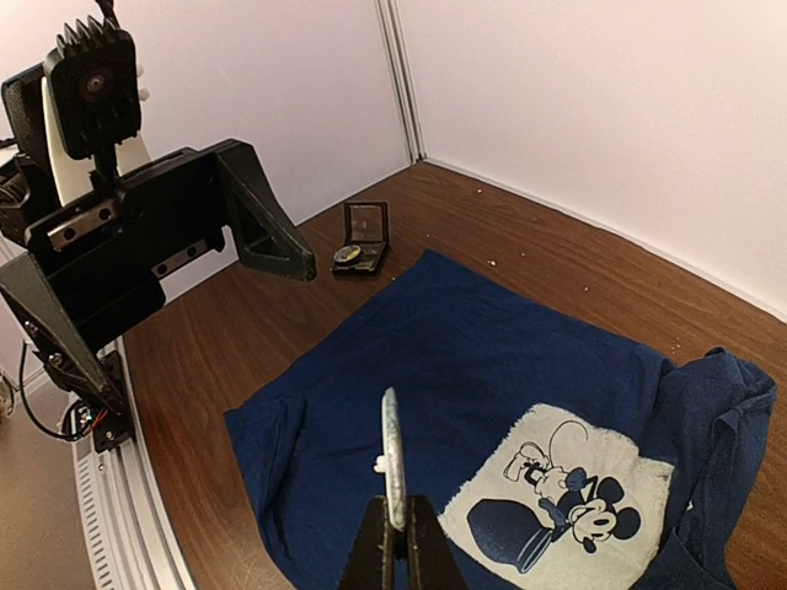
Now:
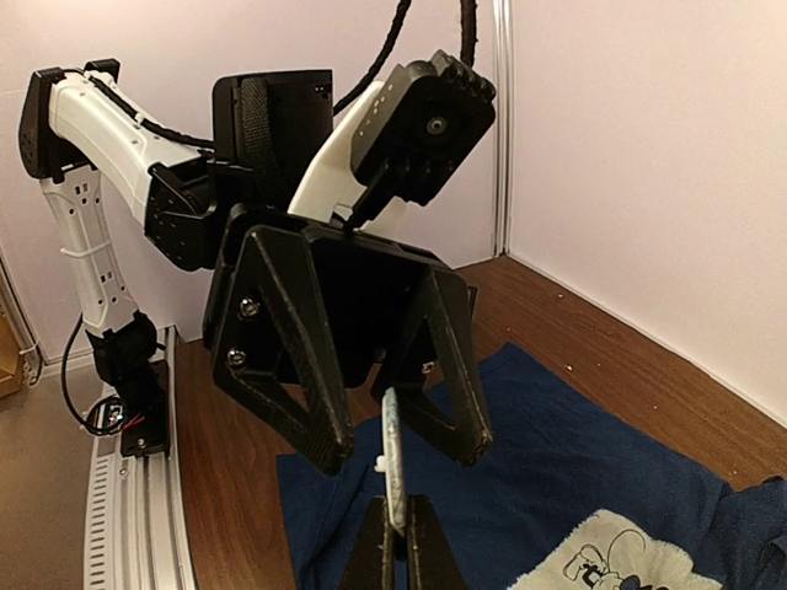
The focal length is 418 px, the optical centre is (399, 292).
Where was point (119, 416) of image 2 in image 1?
[88, 416]
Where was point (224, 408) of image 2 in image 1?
[174, 380]
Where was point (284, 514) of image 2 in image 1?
[240, 467]
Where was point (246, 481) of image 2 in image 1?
[204, 444]
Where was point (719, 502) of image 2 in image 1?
[661, 380]
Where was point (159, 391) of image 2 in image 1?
[115, 382]
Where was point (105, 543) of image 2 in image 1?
[102, 538]
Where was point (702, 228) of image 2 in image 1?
[607, 99]
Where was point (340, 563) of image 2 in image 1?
[294, 502]
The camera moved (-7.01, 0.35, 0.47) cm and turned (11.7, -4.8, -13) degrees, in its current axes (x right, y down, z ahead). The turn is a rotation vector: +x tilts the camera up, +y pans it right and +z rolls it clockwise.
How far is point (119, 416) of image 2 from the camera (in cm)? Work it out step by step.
Same point in image 1: (88, 416)
Lens distortion: too large to triangulate
Depth ≈ 48.7 cm
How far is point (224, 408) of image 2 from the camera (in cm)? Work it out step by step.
Same point in image 1: (174, 380)
Lens distortion: too large to triangulate
Depth ≈ 51.3 cm
